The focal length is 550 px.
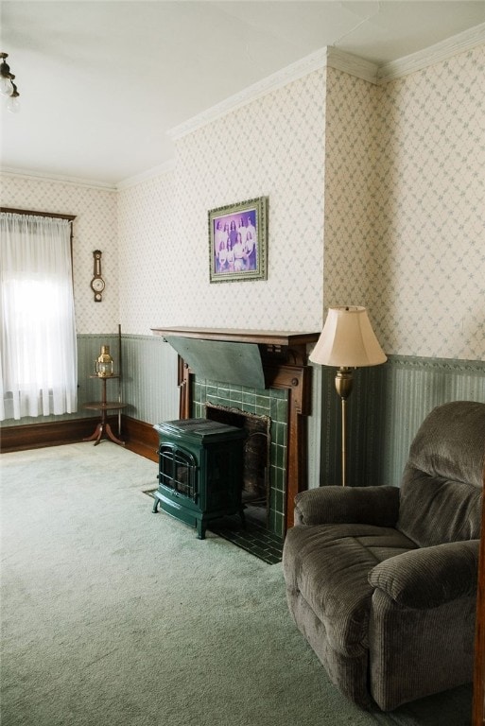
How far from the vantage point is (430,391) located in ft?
9.95

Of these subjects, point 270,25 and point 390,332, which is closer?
point 270,25

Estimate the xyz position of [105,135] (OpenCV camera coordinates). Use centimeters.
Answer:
(-110, -183, 441)

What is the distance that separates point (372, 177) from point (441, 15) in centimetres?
89

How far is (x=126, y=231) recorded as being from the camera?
19.8ft

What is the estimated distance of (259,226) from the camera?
11.6 feet

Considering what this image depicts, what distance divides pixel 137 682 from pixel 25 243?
4597 millimetres

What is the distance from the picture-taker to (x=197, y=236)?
13.6 feet

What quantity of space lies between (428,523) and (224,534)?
147 cm

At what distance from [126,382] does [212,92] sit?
345 centimetres

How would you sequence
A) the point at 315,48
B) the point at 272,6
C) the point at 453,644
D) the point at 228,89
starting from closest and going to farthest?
the point at 453,644 → the point at 272,6 → the point at 315,48 → the point at 228,89

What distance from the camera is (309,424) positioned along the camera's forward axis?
3.25 metres

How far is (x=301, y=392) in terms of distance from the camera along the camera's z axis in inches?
127

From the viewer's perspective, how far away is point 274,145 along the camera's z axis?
341 centimetres

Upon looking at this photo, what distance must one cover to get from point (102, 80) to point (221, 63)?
2.52ft

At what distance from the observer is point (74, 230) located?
591cm

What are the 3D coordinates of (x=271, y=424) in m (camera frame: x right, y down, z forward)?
(0.19, 0.39, 3.49)

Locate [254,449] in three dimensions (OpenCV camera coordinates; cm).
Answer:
(9, 62, 393)

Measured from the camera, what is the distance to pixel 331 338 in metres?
2.74

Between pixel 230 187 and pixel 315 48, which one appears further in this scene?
pixel 230 187

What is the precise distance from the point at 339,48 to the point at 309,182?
0.71 m

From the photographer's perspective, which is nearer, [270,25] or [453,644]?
[453,644]

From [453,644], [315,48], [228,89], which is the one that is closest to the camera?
[453,644]
